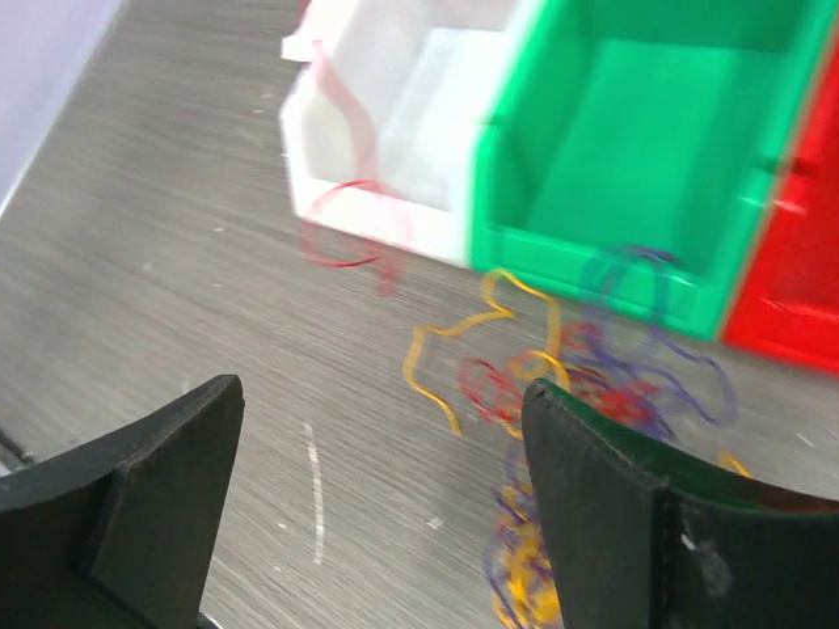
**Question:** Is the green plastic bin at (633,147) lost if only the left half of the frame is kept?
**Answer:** Yes.

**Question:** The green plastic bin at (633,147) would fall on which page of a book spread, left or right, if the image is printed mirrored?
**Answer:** Left.

